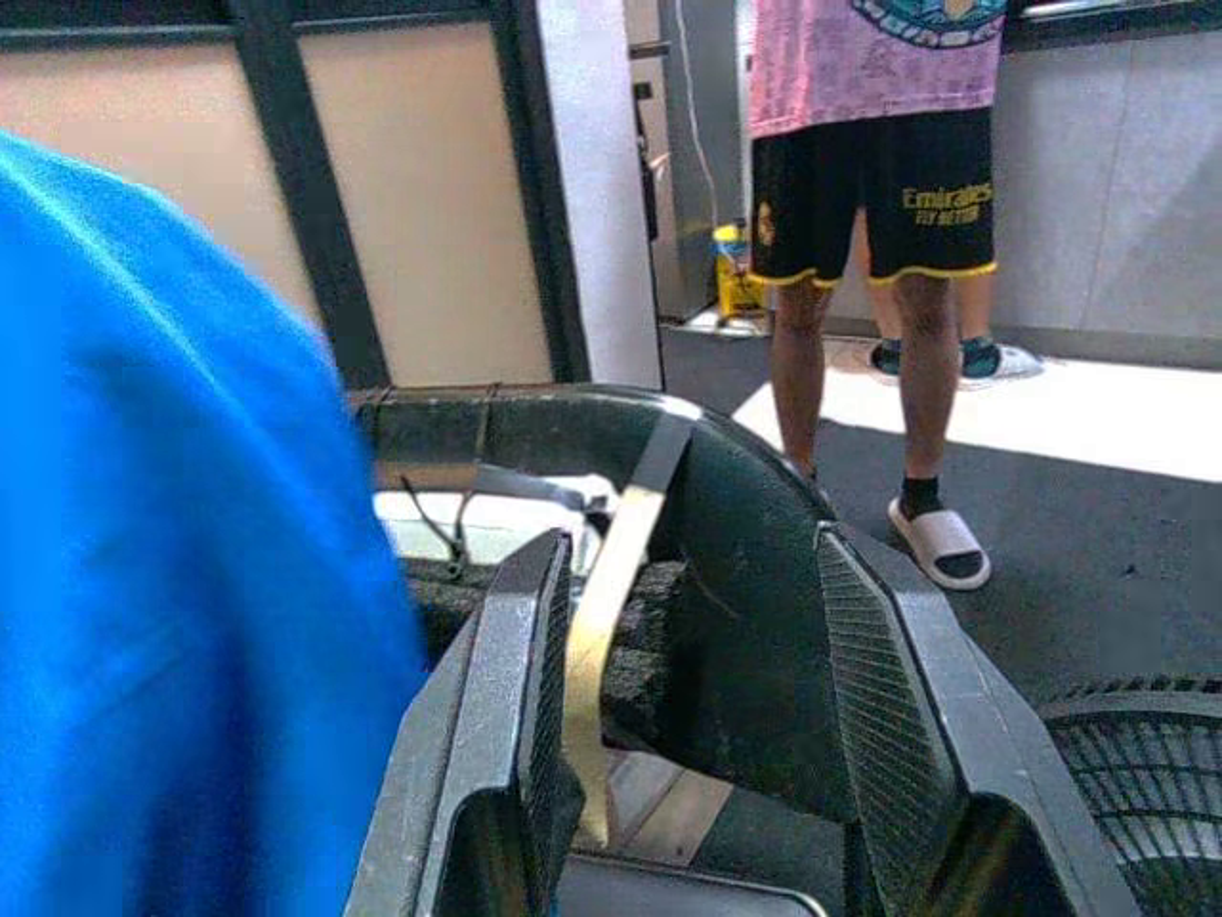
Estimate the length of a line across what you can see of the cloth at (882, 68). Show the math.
Physical span ≈ 30.2 cm
Endpoints: (753, 68), (995, 68)
Span in pixels = 995 - 753 = 242 px
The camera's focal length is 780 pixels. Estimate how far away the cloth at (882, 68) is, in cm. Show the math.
Depth = focal length · physical span / span in pixels = 780 · 30.2 / 242 = 97.3 cm
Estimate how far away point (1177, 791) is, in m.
0.335
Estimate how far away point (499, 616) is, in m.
0.087
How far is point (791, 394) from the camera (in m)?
1.264
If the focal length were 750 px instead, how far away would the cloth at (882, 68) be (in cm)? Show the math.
Depth = focal length · physical span / span in pixels = 750 · 30.2 / 242 = 93.6 cm
